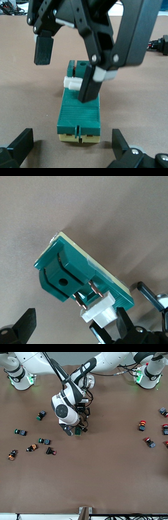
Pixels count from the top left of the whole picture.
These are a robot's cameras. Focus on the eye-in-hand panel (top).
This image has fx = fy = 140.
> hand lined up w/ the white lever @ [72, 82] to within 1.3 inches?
no
